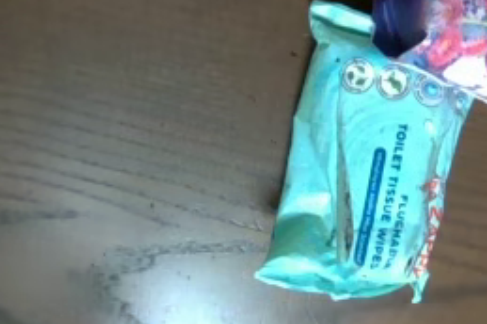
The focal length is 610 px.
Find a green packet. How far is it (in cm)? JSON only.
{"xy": [380, 115], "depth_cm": 24.7}
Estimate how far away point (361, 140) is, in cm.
24.8
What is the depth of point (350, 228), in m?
0.25
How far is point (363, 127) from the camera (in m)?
0.25
